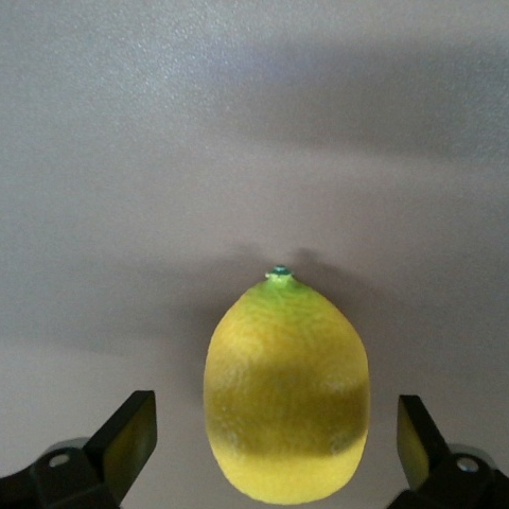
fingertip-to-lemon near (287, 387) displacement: Right by 6 mm, up by 25 mm, back by 34 mm
